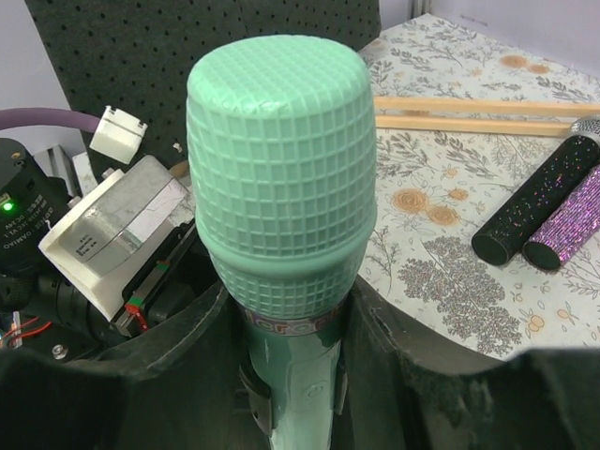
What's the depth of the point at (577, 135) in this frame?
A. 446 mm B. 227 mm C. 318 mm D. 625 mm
A

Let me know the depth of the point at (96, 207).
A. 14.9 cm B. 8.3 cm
A

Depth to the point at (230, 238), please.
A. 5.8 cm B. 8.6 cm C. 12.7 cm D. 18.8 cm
B

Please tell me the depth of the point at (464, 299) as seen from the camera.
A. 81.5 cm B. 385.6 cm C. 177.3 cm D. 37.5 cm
D

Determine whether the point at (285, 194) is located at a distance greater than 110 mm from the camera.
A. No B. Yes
A

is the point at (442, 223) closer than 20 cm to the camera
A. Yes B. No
B

